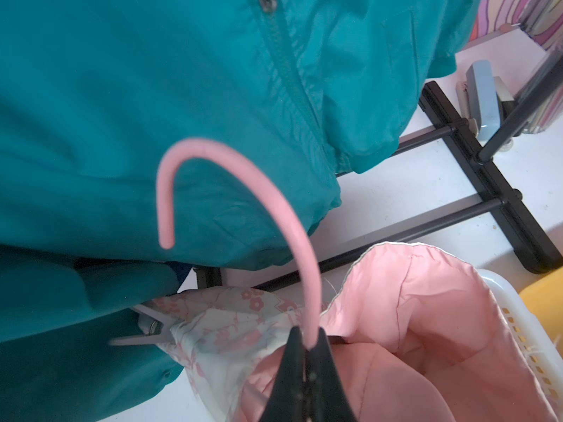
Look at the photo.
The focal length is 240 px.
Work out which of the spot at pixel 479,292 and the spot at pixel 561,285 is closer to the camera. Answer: spot at pixel 479,292
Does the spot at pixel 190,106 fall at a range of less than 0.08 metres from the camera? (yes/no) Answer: No.
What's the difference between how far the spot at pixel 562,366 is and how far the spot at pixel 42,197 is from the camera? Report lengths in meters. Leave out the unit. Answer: 0.112
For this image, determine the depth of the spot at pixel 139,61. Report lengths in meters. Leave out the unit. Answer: 0.110
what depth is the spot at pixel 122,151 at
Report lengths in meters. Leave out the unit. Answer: 0.127
